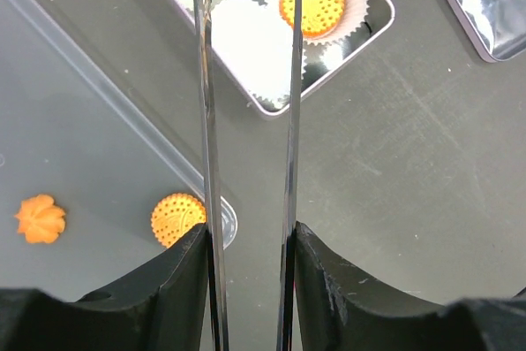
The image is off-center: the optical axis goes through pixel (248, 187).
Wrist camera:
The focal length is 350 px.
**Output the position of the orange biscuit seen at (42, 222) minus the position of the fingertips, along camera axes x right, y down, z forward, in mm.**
(-175, 11, 140)

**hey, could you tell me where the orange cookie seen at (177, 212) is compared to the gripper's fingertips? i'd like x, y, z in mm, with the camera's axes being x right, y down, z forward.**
(-60, 2, 139)

